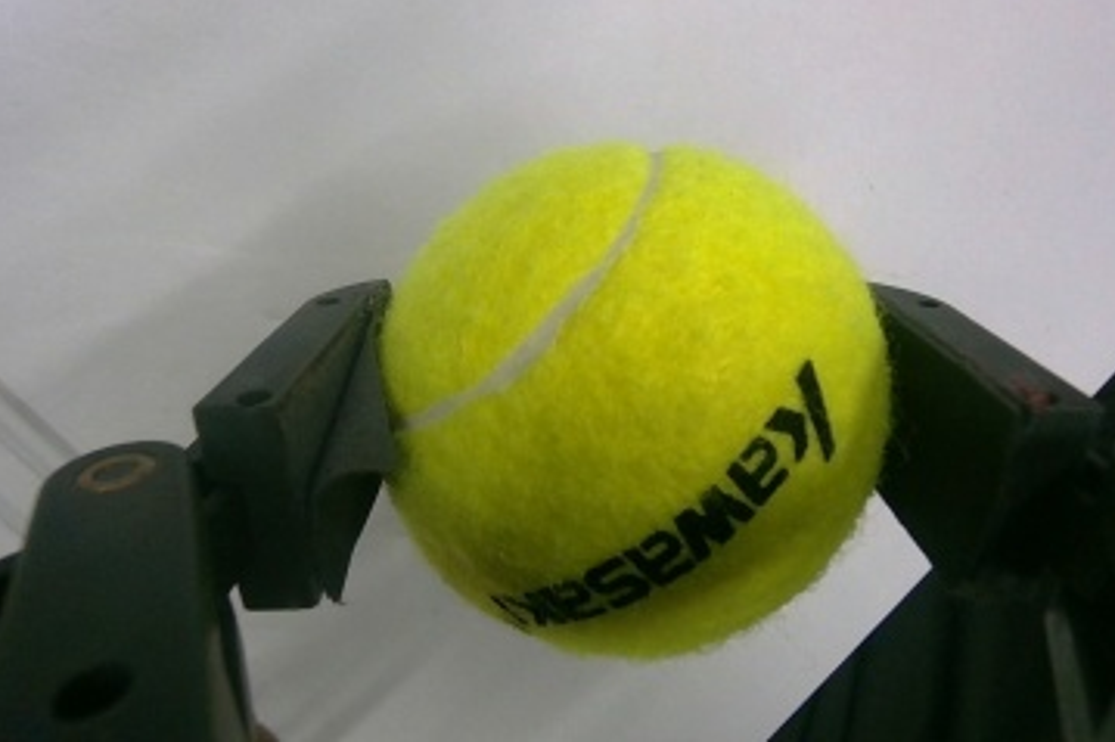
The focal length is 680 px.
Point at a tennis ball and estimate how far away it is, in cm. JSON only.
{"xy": [632, 349], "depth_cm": 6.0}
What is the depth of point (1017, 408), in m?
0.06
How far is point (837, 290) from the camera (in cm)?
7.0
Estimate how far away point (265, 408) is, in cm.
6.1
